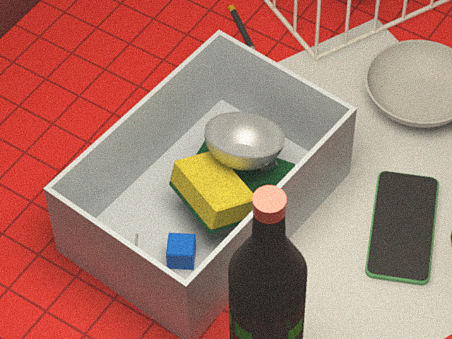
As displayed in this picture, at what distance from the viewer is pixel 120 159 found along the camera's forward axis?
1391 millimetres

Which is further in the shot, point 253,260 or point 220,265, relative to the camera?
point 220,265

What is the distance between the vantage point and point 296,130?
4.787ft

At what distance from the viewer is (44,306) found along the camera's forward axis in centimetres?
134.7

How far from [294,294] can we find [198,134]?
15.95 inches

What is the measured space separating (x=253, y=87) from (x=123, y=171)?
190 millimetres

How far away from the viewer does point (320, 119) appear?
1409 mm

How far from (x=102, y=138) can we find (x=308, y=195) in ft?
0.80

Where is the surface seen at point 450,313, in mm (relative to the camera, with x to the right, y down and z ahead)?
(248, 159, 1333)

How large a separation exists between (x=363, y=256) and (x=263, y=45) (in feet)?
1.15

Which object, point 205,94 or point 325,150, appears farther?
point 205,94

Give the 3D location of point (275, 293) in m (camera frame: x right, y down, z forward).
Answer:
(0.046, 0.115, 1.122)

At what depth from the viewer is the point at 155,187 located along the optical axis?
1442mm

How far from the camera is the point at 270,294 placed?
112.2 centimetres

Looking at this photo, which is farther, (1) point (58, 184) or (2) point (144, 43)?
(2) point (144, 43)

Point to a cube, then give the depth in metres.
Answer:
[181, 251], 1.349 metres

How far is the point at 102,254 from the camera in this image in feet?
4.29

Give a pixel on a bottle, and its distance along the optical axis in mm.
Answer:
(267, 275), 1112 mm

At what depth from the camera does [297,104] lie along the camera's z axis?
1.42m
